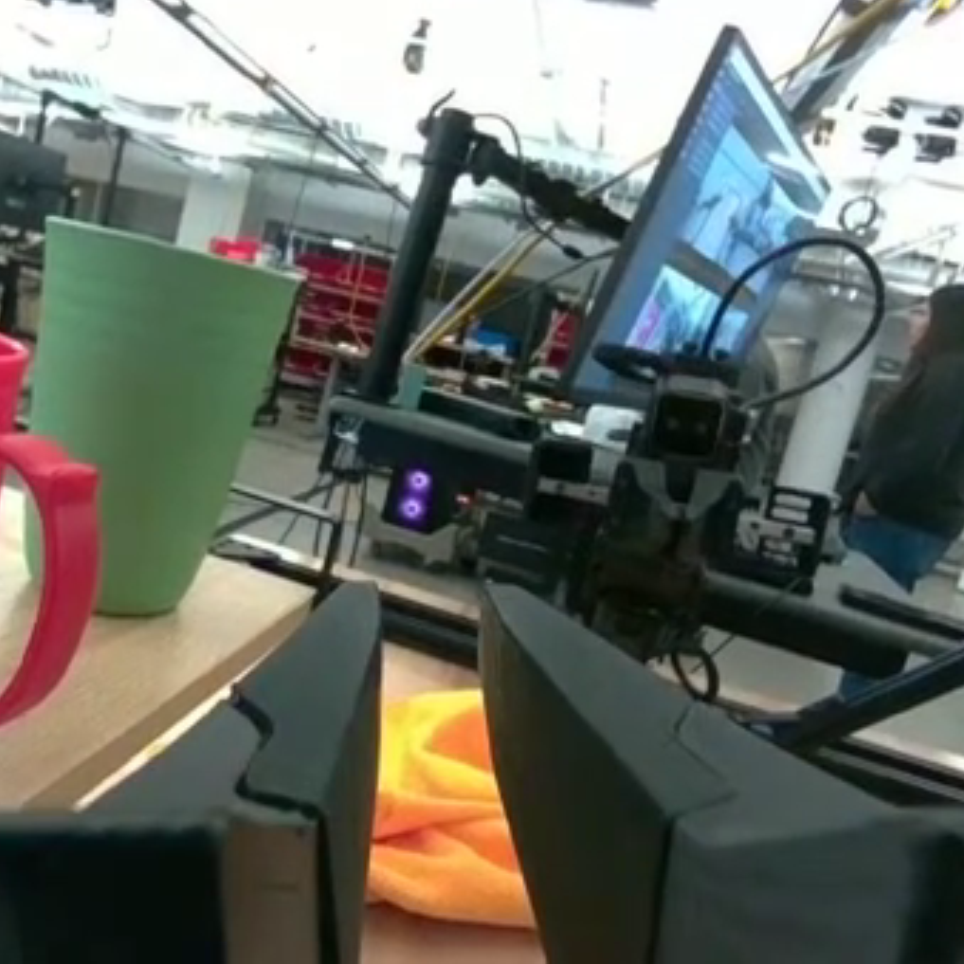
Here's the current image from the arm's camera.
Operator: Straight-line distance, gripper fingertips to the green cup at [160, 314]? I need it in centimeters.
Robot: About 19.2 cm straight-line.
